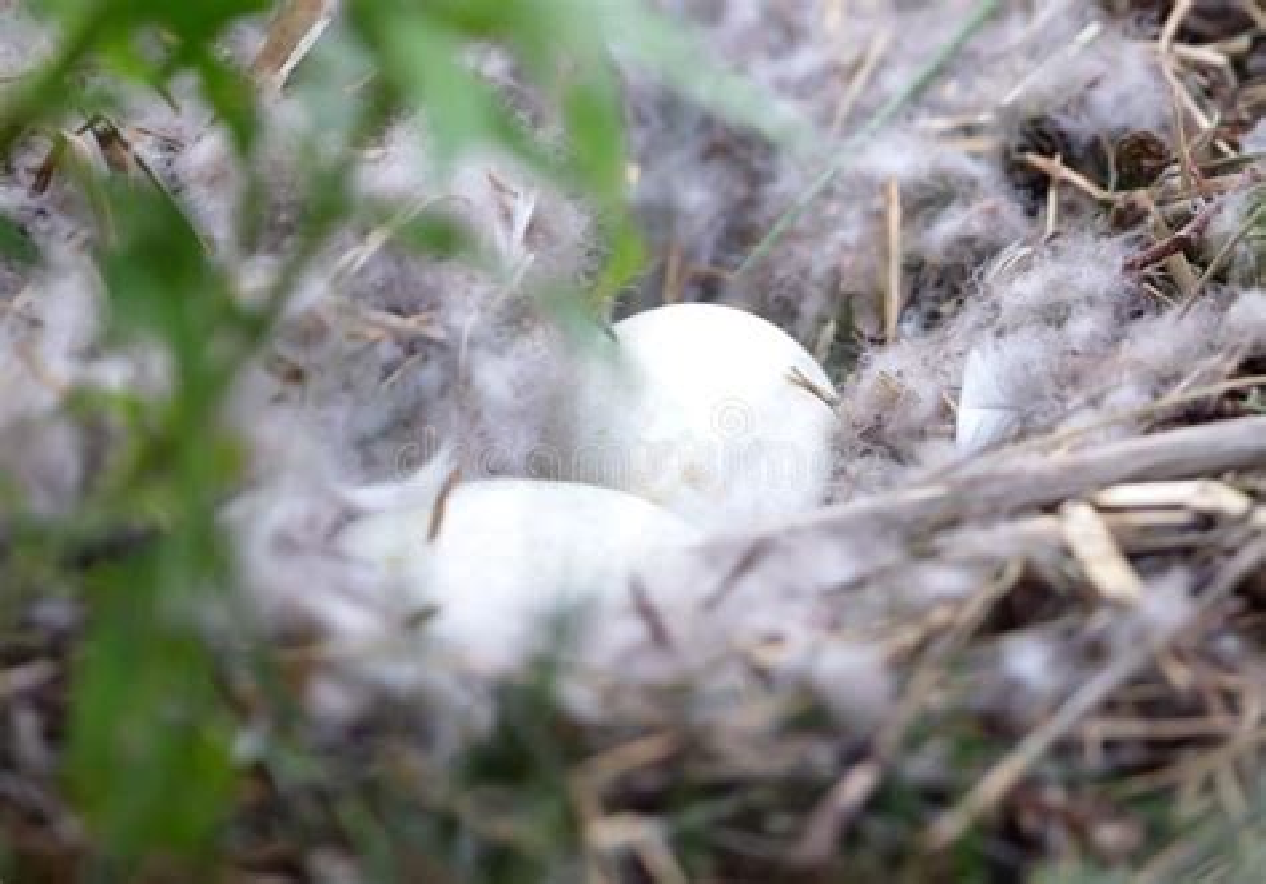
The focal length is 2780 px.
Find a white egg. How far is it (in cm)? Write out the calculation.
Position in the image: (514, 559)
Edges: (345, 554), (693, 538)
Size in the image = √((693 - 345)² + (554 - 538)²) = 348 px
Real size ≈ 8.0 cm
Distance = focal length · real size / size in the image = 2780 · 8.0 / 348 = 63.9 cm
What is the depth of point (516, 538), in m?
0.649
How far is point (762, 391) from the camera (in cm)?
76.8
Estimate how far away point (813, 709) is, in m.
0.575
